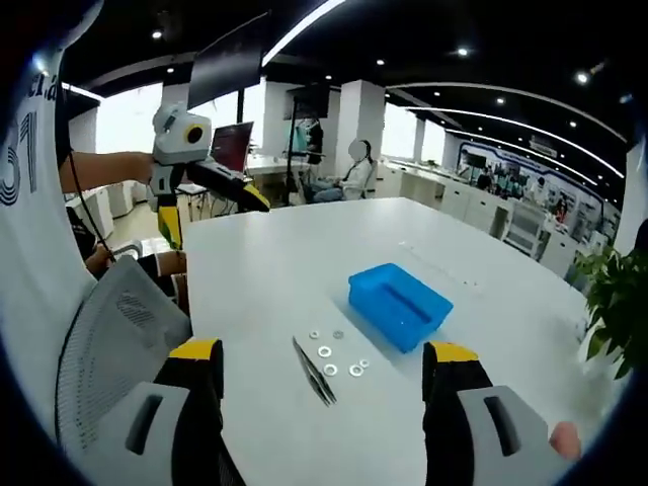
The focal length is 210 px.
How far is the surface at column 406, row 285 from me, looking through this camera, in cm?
About 40.5 cm

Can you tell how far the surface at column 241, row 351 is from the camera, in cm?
About 27.1 cm

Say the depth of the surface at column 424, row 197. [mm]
About 3054 mm

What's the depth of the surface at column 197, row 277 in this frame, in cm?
About 40.8 cm

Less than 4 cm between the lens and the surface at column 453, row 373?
No

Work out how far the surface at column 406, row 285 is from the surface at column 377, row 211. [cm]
About 58.1 cm

